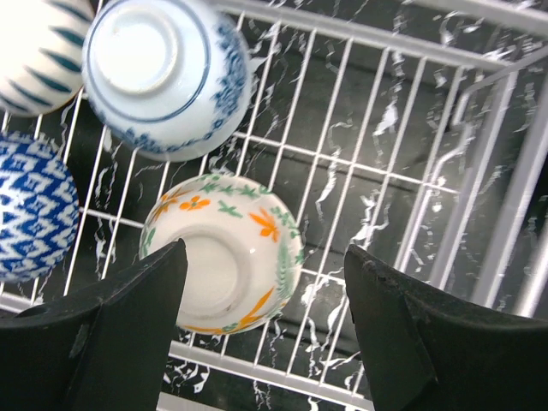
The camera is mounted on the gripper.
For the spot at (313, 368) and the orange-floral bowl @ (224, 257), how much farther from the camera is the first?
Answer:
10.8 cm
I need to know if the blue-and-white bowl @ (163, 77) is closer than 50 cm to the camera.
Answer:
yes
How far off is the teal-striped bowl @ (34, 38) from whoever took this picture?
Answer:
20.5 cm
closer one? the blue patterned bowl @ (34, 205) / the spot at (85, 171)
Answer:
the blue patterned bowl @ (34, 205)
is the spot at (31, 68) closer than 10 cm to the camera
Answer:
no
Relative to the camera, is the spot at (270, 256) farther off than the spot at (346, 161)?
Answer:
no
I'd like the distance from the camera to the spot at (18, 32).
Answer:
20.0 cm
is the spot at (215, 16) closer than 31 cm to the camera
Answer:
yes
